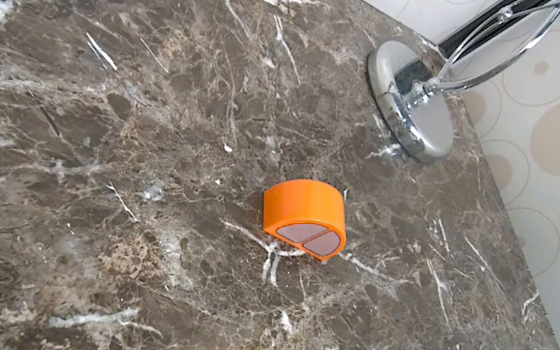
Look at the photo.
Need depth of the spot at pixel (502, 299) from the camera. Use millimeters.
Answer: 587 mm.
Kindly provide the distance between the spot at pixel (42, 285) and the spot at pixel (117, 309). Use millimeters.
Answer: 40 mm.
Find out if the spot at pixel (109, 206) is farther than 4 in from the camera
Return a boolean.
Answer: True
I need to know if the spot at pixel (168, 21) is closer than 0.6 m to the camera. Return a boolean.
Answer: True
